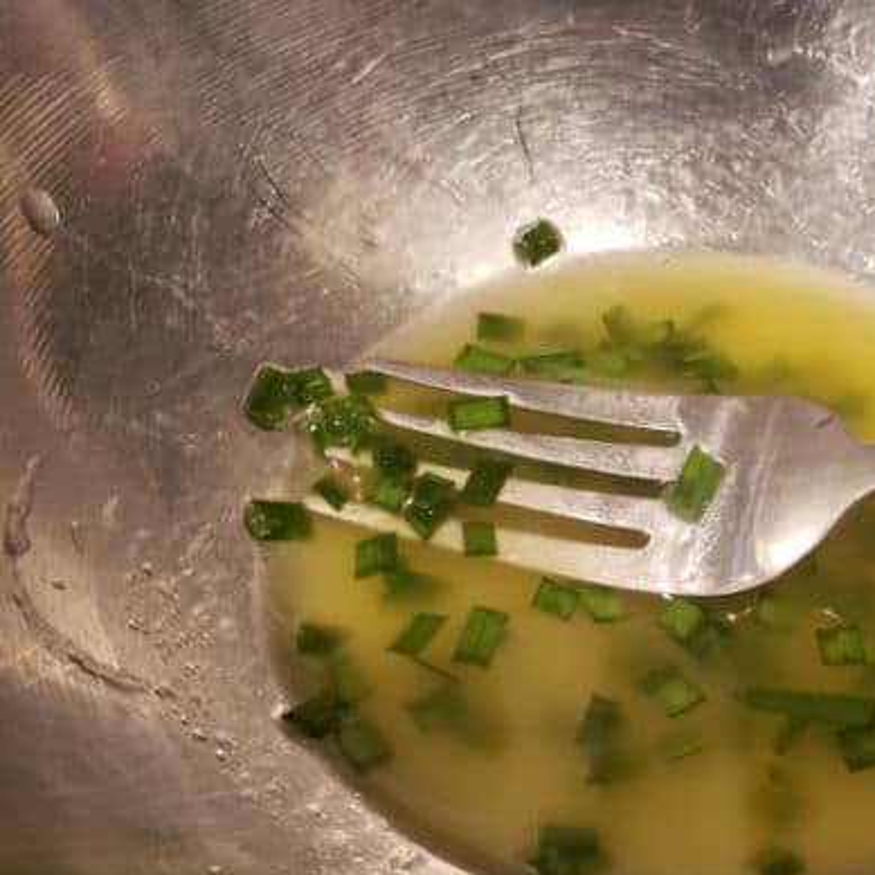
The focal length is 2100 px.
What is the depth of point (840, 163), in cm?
35.0
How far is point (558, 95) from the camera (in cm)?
34.6
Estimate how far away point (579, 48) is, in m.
0.343
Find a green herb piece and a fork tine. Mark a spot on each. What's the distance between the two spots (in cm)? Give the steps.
Green herb piece: pixel (813, 705), depth ≈ 29.0 cm
Fork tine: pixel (547, 397), depth ≈ 30.8 cm
Offset in the image plane ≈ 5.8 cm
Depth offset = 30.8 - 29.0 = 1.8 cm
Distance = sqrt(offset in the image plane^2 + depth offset^2) = sqrt(5.8^2 + 1.8^2) = 6.1 cm
